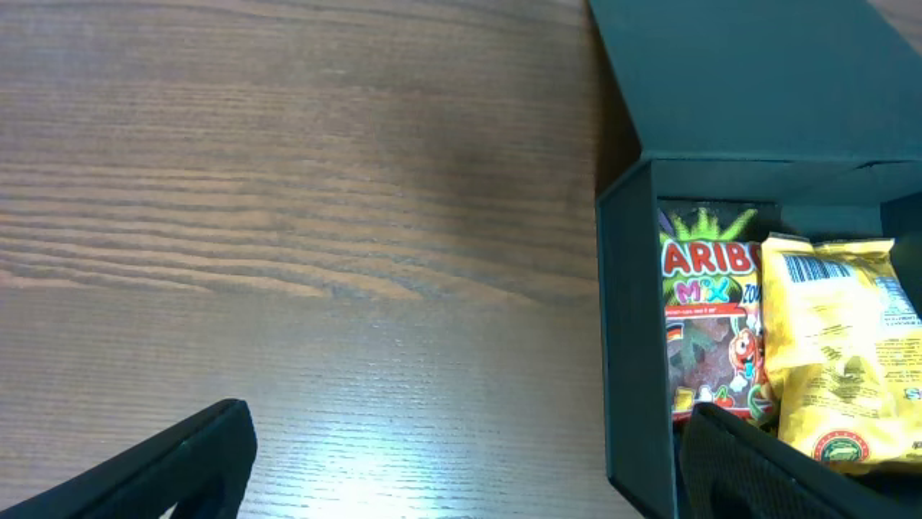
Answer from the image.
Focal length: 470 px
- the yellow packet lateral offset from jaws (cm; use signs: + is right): +22
